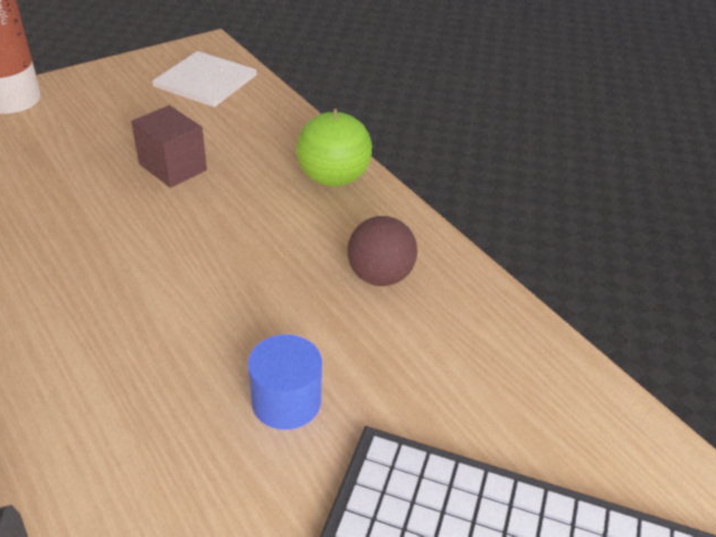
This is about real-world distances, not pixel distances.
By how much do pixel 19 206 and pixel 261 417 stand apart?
0.325 meters

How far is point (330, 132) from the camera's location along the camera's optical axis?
68.0 centimetres

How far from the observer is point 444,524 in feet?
1.502

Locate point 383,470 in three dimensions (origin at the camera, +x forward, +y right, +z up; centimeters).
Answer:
(48.3, 1.6, -12.7)

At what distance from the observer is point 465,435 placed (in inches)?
20.67

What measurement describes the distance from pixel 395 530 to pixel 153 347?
0.756 feet

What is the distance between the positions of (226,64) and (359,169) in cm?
27.1

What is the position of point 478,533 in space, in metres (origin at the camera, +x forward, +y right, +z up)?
(0.455, 0.071, -0.157)

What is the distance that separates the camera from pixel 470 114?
1964mm

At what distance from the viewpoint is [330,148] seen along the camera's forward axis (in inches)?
26.67

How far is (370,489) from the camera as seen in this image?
0.476m

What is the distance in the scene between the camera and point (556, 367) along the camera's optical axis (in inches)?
22.58

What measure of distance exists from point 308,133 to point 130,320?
0.230 m

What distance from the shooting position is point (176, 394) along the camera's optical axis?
0.539 meters

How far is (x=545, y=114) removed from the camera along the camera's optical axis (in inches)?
77.96

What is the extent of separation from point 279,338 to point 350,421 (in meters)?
0.076

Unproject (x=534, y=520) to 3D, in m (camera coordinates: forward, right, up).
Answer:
(0.462, 0.106, -0.152)

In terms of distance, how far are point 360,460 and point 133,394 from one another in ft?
0.556
